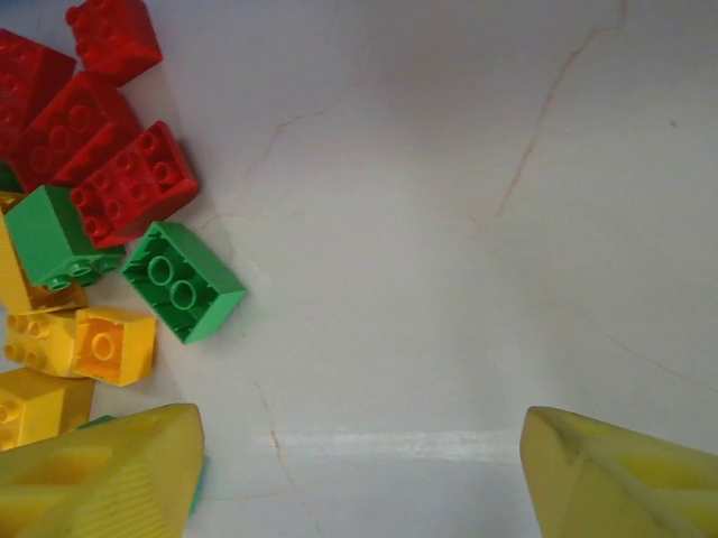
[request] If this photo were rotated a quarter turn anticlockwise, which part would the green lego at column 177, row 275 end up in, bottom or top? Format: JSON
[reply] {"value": "bottom"}
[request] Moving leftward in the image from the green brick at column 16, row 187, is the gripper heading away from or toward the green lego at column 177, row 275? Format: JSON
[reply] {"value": "away from"}
